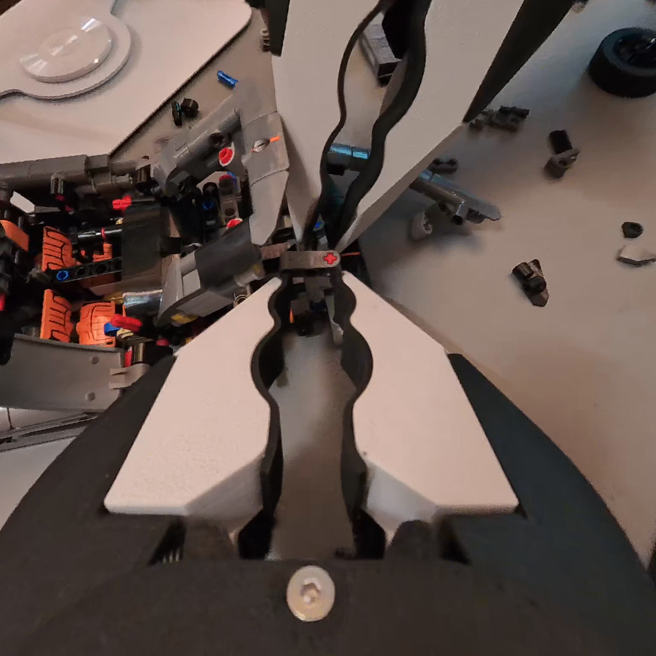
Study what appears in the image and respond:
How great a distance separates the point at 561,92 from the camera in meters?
0.245

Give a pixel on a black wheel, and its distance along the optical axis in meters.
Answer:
(634, 61), 0.234 meters

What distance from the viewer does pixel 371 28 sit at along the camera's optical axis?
256 millimetres

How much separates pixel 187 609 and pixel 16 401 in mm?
113

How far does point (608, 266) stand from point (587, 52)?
0.157m

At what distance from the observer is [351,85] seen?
0.252 m

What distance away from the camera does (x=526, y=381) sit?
0.182 meters

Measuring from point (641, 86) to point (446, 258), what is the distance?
0.532 feet

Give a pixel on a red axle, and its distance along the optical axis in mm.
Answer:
[331,260], 144 mm

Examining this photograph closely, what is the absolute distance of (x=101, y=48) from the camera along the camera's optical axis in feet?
0.829

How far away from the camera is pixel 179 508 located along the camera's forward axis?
0.205 ft

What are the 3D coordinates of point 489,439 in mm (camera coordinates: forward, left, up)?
(76, -30, -21)

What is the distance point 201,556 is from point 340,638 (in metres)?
0.022

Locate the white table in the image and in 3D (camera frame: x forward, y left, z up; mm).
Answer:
[557, 306], at (195, -110, 11)

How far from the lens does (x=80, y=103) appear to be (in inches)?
9.72

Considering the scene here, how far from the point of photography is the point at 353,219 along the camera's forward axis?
0.147m

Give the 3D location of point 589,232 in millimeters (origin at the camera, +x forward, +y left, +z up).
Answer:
(209, -135, 50)
